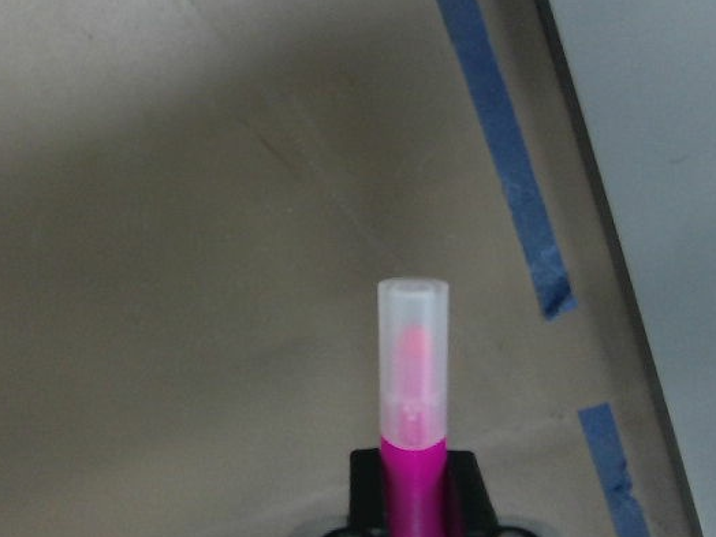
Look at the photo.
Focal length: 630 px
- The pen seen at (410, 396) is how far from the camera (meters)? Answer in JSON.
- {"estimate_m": 0.144}
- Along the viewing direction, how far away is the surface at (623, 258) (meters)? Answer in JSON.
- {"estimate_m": 0.178}
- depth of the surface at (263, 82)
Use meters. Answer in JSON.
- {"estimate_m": 0.177}
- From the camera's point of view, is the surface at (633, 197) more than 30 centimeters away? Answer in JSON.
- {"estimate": false}
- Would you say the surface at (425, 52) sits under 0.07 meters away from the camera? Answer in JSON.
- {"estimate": false}
